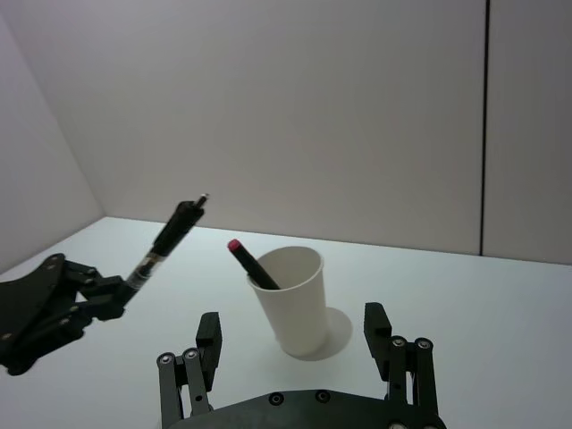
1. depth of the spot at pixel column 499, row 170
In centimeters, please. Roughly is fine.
44cm
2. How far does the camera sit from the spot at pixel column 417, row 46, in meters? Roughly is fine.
0.41m
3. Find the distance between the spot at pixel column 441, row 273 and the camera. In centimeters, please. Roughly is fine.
50cm
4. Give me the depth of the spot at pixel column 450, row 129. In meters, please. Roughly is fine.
0.44m
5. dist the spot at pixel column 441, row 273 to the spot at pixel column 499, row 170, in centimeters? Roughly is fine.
16cm
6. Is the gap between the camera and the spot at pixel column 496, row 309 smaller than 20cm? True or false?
False
